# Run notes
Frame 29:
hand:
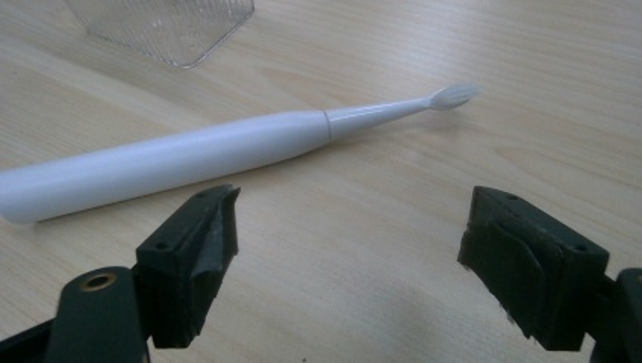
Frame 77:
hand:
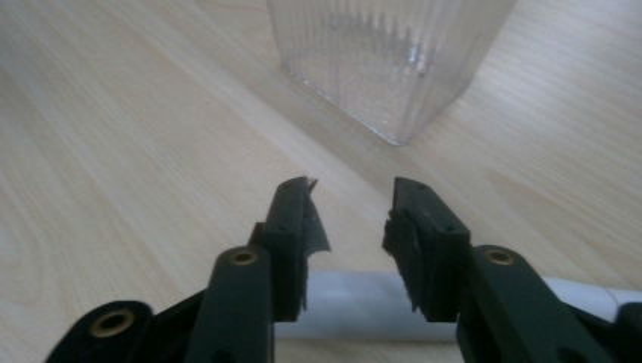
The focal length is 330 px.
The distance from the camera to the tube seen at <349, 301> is 4.9 inches.
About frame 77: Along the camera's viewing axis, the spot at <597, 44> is 8.5 inches out.
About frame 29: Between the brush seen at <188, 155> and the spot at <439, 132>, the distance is 5.2 inches.
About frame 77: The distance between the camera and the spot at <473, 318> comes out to 2.6 inches.
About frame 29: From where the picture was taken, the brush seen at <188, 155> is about 6.1 inches away.
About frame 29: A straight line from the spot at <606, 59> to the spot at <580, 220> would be 5.0 inches long.
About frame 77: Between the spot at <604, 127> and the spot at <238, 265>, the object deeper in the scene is the spot at <604, 127>.
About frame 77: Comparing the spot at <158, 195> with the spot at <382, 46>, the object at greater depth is the spot at <158, 195>.
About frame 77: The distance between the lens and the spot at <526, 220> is 6.2 inches.
